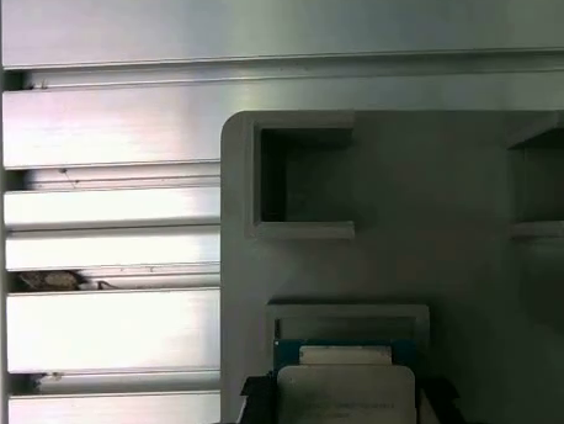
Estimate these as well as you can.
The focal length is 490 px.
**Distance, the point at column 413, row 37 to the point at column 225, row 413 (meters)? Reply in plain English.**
The estimated distance from the point at column 225, row 413 to the point at column 413, row 37 is 0.161 meters.

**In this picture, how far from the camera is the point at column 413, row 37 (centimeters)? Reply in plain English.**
The point at column 413, row 37 appears at a camera distance of 18.7 centimeters.

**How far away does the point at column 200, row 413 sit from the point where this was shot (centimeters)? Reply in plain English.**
From the viewpoint of this photo, the point at column 200, row 413 is 19.0 centimeters away.

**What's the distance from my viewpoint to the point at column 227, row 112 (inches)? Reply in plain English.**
In camera coordinates, the point at column 227, row 112 has a depth of 7.5 inches.

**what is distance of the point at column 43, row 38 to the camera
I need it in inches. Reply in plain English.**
The range from the camera to the point at column 43, row 38 is 7.8 inches.

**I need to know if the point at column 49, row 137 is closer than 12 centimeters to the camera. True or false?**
false

